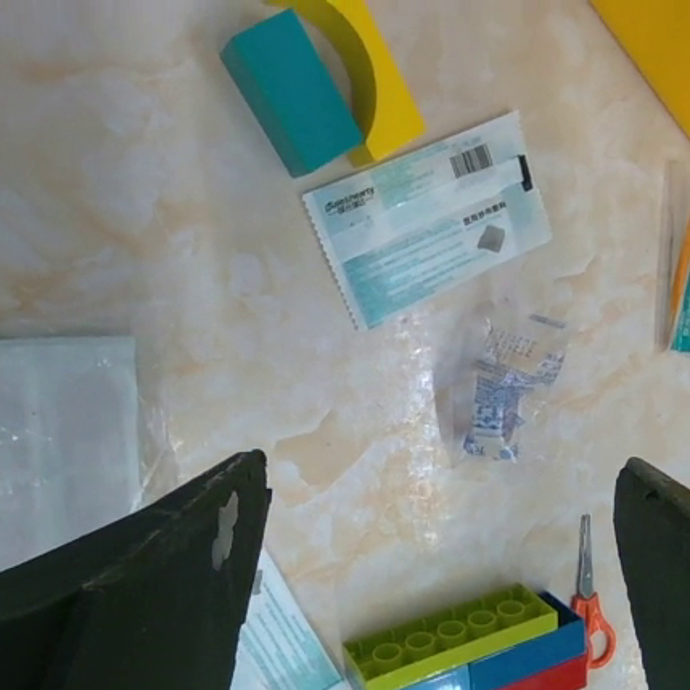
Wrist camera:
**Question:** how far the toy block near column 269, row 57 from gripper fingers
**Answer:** 6.5 in

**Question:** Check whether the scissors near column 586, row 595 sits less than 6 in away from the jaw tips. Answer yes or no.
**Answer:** no

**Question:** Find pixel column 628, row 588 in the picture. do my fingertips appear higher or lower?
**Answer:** higher

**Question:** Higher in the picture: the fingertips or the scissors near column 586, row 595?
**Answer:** the fingertips

